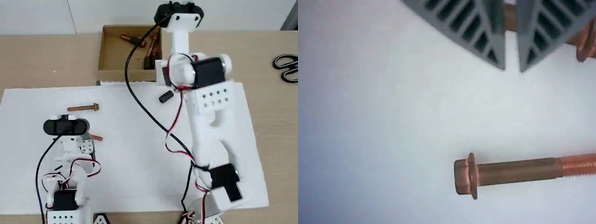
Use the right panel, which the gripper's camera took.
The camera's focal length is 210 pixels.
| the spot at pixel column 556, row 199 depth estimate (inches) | 6.8 |
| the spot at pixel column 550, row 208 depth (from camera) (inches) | 6.7 |
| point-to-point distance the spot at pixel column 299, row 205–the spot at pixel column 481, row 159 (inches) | 6.1 |
